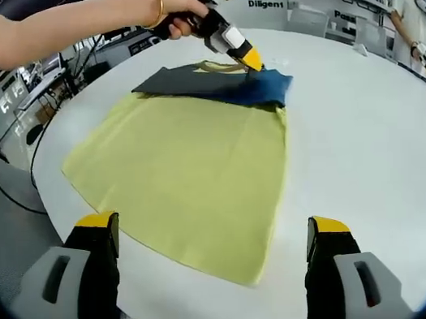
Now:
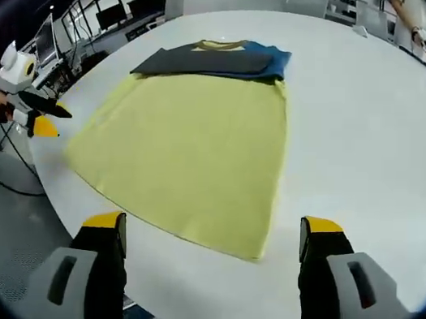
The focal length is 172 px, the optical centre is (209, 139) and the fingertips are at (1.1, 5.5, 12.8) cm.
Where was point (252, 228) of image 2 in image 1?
[249, 255]
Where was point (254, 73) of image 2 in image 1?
[255, 99]
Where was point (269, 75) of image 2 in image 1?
[270, 101]
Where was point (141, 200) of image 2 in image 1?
[140, 222]
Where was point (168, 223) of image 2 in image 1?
[167, 248]
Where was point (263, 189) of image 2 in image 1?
[261, 217]
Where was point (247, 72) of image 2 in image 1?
[249, 98]
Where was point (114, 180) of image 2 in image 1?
[113, 200]
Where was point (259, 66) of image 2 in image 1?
[260, 92]
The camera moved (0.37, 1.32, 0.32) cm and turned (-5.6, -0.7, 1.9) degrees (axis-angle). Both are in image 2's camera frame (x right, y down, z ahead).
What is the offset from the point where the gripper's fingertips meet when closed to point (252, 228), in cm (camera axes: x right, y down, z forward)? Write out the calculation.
In image 1: (249, 255)
Lens distortion: too large to triangulate
Depth by eye ~ 13.1 cm
Right of the camera ~ 3.8 cm
Down from the camera ~ 7.7 cm
From the fingertips = (right, down, depth) - fingertips = (3.8, 7.7, 13.1) - (1.1, 5.5, 12.8) = (2.7, 2.2, 0.3) cm
Is that point where the fingertips would close? no
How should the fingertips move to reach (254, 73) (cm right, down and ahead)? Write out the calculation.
In image 1: (255, 99)
Lens distortion: small
Corrected for the turn = (255, 99) rotated by (5.6, 0.7, -1.9) degrees = (257, 79)
Parallax in y = 79 - 73 = 6 px, too small to triangulate
Depth by eye ~ 27.2 cm
Right of the camera ~ 7.8 cm
Down from the camera ~ -11.3 cm
From the fingertips = (right, down, depth) - fingertips = (7.8, -11.3, 27.2) - (1.1, 5.5, 12.8) = (6.7, -16.8, 14.4) cm
Is that point where the fingertips would close? no
